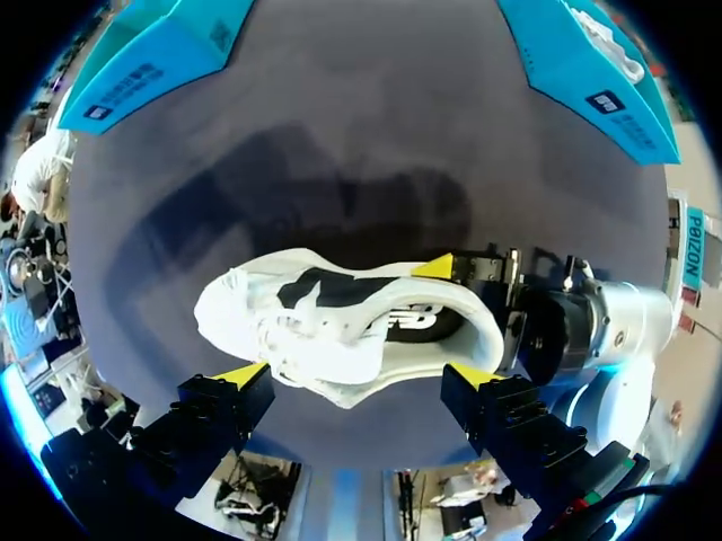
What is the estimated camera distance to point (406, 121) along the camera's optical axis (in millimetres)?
207

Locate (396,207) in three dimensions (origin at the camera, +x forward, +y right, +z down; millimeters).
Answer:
(230, 37, -68)

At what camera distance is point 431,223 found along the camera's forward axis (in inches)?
9.15

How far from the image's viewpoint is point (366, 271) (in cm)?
23.4

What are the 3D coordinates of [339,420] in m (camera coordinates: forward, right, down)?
(0.297, -0.029, 0.209)

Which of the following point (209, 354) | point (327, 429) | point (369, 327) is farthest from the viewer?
point (327, 429)

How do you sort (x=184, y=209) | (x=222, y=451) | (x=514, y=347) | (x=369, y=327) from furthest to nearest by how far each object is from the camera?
(x=184, y=209), (x=514, y=347), (x=369, y=327), (x=222, y=451)

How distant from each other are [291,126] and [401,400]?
358 millimetres

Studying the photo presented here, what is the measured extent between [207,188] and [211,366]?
246 millimetres

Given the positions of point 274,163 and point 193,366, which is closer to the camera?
point 274,163

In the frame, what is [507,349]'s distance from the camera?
182 mm

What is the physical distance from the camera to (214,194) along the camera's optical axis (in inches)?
8.98

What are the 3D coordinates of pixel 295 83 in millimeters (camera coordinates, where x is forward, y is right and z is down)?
(196, -72, -216)

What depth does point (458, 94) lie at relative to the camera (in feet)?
0.64

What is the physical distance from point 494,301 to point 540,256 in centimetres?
9.0

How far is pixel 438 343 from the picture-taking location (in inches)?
8.50

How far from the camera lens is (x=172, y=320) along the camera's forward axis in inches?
10.62

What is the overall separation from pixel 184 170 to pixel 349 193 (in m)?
0.22

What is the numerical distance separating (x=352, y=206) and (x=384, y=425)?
0.30 metres

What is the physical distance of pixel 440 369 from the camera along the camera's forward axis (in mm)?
172

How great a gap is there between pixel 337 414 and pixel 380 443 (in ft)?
0.32

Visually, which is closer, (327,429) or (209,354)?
(209,354)

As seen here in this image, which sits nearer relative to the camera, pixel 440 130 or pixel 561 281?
pixel 440 130
